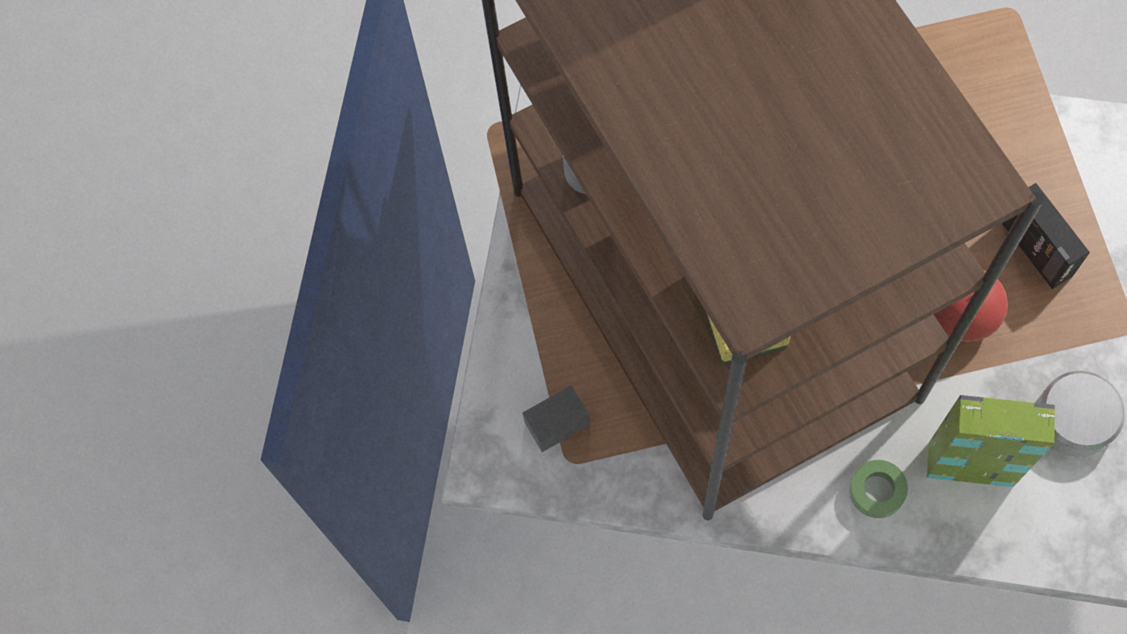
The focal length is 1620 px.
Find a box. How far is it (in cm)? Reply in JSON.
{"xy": [1051, 244], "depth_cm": 169.1}
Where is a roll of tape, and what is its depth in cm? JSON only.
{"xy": [884, 472], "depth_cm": 167.0}
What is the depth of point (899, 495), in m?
1.661
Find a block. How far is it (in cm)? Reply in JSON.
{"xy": [556, 418], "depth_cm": 168.1}
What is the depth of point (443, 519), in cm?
261.3
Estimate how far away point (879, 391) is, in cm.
170.1
